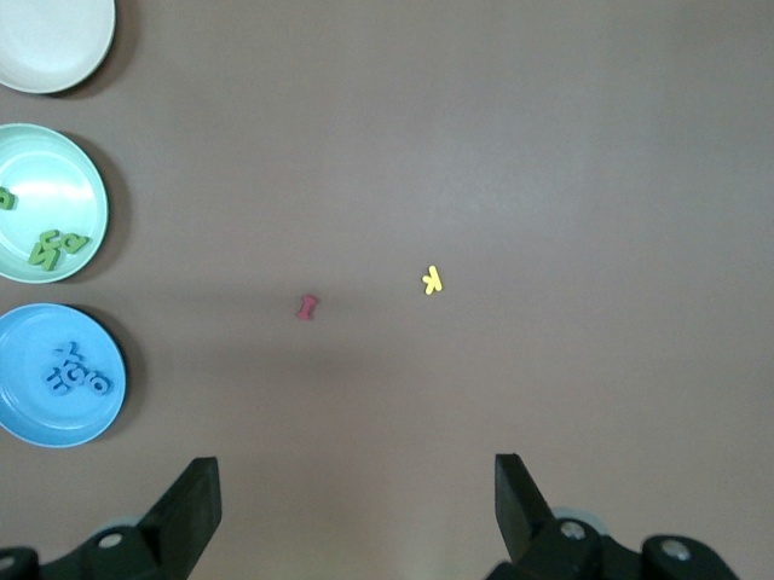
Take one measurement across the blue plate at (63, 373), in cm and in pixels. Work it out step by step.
True size ~ 19.4 cm
Edge pixels: (62, 306), (62, 446)
Apparent size = 446 - 306 = 140 px
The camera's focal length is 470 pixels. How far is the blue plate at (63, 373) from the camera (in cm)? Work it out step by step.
Depth = focal length * true size / apparent size = 470 * 19.4 / 140 = 65.1 cm
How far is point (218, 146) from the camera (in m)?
0.599
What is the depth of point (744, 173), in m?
0.591
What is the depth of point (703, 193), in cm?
59.5
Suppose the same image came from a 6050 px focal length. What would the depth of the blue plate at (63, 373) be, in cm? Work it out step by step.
Depth = focal length * true size / apparent size = 6050 * 19.4 / 140 = 838.4 cm
